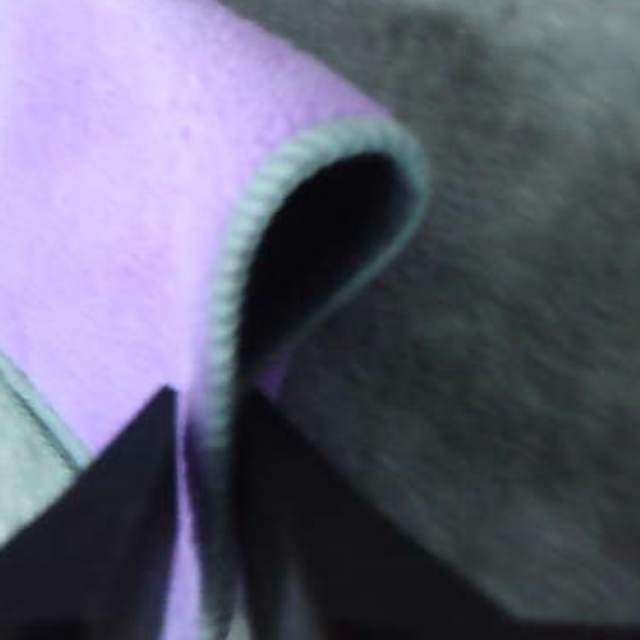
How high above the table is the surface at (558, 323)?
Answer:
0.0 centimetres
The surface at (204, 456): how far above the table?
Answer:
3.2 centimetres
